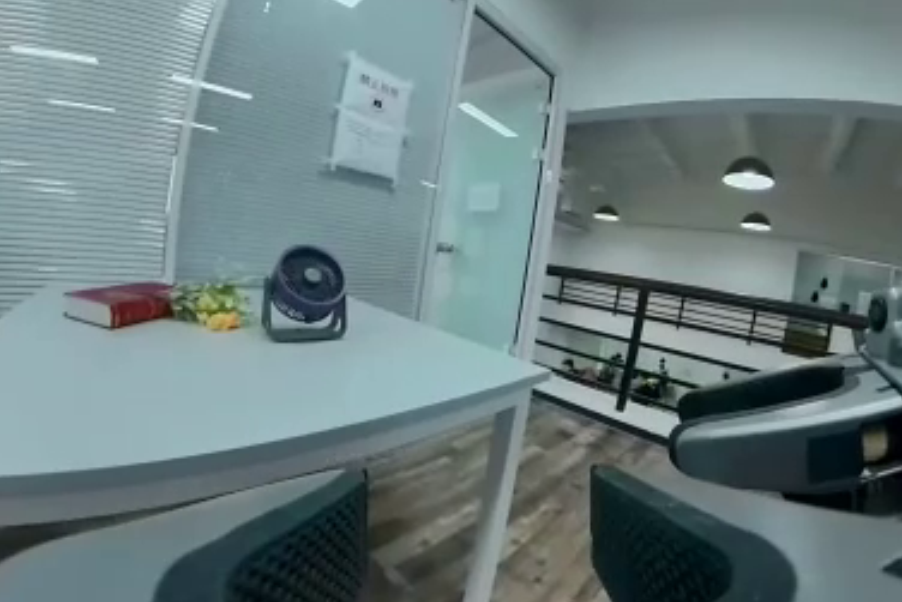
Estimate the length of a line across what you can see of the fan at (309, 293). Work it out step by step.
Actual size: about 15.9 cm
Edge pixels: (265, 293), (344, 293)
Size in the image = 344 - 265 = 79 px
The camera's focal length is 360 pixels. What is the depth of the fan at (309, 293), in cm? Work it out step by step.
Distance = focal length * actual size / size in the image = 360 * 15.9 / 79 = 72.5 cm
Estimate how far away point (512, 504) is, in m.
1.400
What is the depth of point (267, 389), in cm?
45.2
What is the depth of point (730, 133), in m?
3.017
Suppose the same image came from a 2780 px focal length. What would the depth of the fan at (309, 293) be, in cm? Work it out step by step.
Distance = focal length * actual size / size in the image = 2780 * 15.9 / 79 = 559.5 cm
